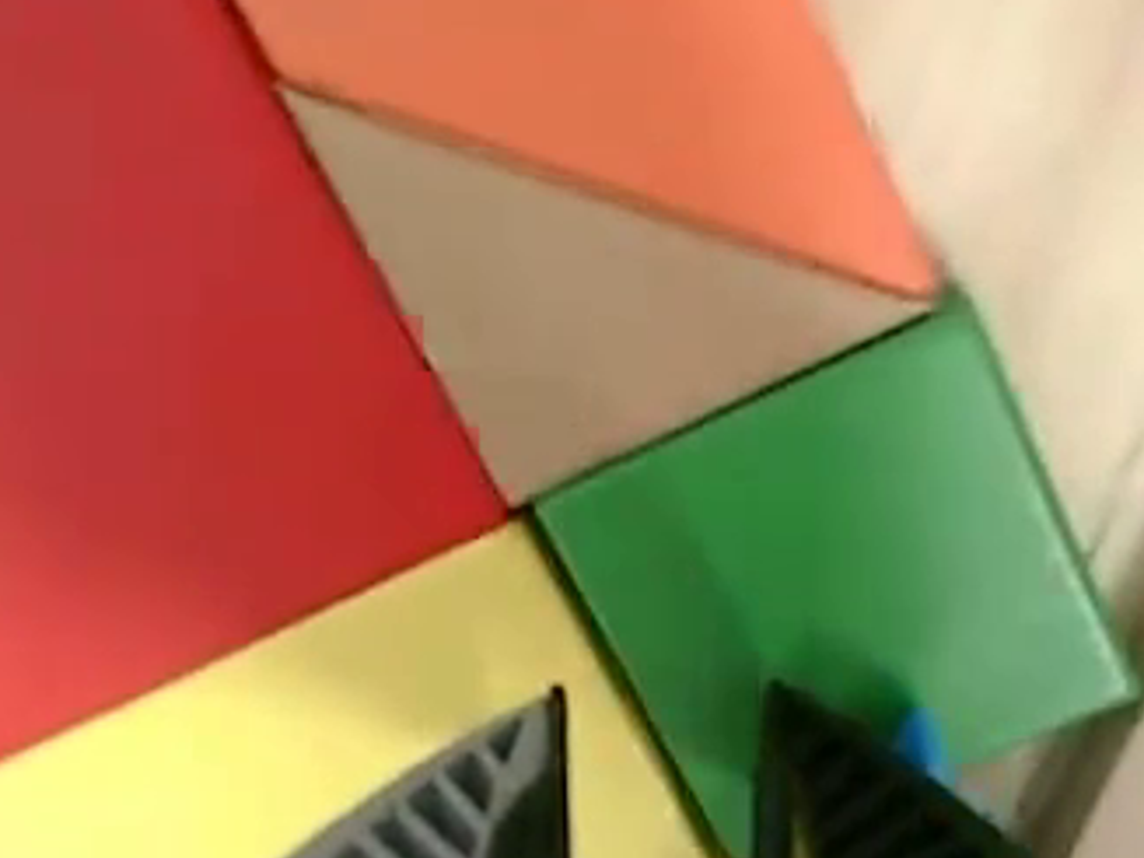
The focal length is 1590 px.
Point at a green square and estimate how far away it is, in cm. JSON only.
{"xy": [848, 555], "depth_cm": 10.8}
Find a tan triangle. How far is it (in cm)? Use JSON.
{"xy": [554, 313], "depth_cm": 10.1}
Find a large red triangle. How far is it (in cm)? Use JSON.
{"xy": [64, 344], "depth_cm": 10.1}
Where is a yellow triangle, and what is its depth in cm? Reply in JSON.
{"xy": [239, 765], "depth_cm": 11.6}
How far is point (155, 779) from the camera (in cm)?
11.7
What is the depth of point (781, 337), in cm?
10.2
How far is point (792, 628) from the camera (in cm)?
11.1
